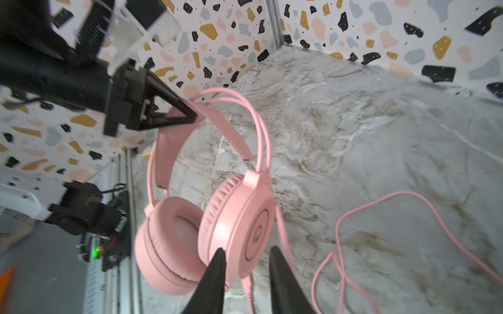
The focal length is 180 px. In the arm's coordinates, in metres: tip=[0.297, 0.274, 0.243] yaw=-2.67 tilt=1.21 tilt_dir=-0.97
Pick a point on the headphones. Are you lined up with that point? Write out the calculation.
Headphones: pixel (236, 217)
Spot straight below the gripper: (298, 295)
Gap right in the image: about -0.022 m
Gap up in the image: about 0.040 m
Image right, in the arm's axes = (cos(yaw), sin(yaw)) = (cos(-2.67), sin(-2.67)) = (-0.891, -0.454)
Image up, in the arm's axes = (-sin(yaw), cos(yaw)) = (0.454, -0.891)
Move = gap right * image right + gap up * image up = -0.022 * (-0.891, -0.454) + 0.040 * (0.454, -0.891) = (0.038, -0.026) m
New position = tip + move = (0.297, 0.274) + (0.038, -0.026) = (0.335, 0.248) m
Distance to move = sqrt(0.038^2 + (-0.026)^2) = 0.046 m
Lined up (within 0.02 m)? 0.046 >= 0.02, so no
